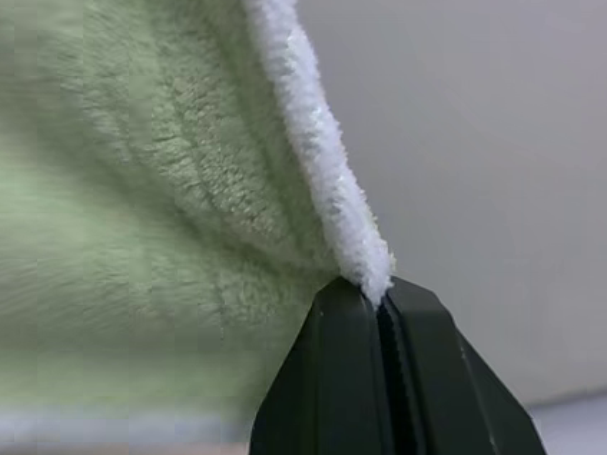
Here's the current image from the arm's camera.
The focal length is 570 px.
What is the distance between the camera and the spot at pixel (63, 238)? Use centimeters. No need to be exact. 10 cm.
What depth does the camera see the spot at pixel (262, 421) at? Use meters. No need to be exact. 0.07 m.
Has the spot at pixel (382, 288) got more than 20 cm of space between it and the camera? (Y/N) N.
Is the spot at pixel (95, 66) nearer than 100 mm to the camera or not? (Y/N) Y.
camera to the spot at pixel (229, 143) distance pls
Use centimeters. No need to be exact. 8 cm.
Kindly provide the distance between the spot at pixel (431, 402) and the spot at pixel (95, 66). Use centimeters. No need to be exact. 7 cm.
